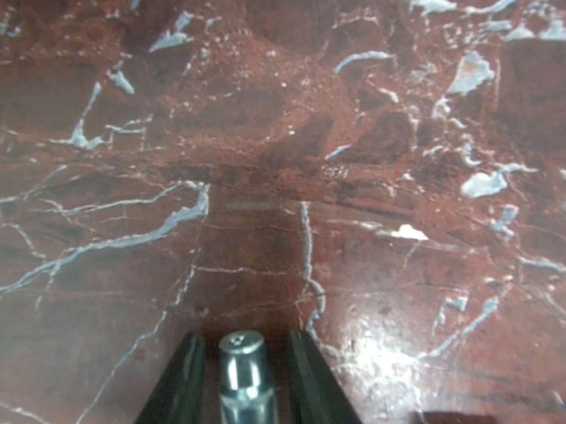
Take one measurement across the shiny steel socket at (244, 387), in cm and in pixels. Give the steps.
Real size ≈ 1.6 cm
Endpoints: (220, 390), (274, 385)
Size in pixels = √((274 - 220)² + (390 - 385)²) = 54 px
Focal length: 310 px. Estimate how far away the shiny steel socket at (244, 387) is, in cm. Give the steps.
Distance = focal length × real size / size in pixels = 310 × 1.6 / 54 = 9.2 cm
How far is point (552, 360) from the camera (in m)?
0.093
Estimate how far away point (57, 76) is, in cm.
10.1
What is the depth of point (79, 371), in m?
0.102
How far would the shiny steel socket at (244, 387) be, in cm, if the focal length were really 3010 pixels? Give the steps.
Distance = focal length × real size / size in pixels = 3010 × 1.6 / 54 = 89.2 cm
